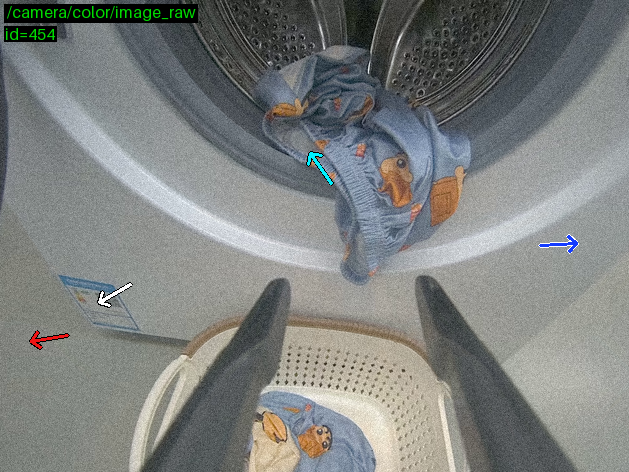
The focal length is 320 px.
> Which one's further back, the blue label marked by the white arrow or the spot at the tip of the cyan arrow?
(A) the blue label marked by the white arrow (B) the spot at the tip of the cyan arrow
(A) the blue label marked by the white arrow
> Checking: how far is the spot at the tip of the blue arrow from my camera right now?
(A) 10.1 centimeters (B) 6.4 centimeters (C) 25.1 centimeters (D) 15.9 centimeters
(C) 25.1 centimeters
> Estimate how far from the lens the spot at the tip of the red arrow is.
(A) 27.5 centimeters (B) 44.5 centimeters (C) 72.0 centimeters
(B) 44.5 centimeters
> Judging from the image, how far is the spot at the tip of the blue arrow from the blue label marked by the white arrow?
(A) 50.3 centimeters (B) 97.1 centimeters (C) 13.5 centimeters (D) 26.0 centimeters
(A) 50.3 centimeters
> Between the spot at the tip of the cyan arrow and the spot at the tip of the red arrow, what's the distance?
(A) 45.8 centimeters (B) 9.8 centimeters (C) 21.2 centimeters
(A) 45.8 centimeters
